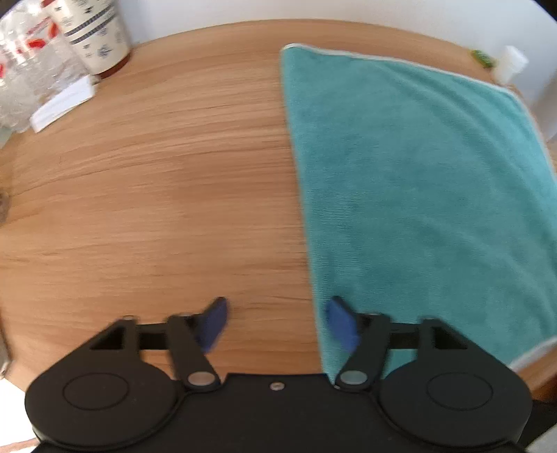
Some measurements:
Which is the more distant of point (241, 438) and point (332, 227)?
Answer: Point (332, 227) is the more distant one.
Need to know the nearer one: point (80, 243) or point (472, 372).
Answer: Point (472, 372).
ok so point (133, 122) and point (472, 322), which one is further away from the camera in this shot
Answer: Point (133, 122), it's more distant.
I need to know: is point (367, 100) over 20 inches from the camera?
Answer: Nope
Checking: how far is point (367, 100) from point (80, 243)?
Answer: About 13 inches apart.
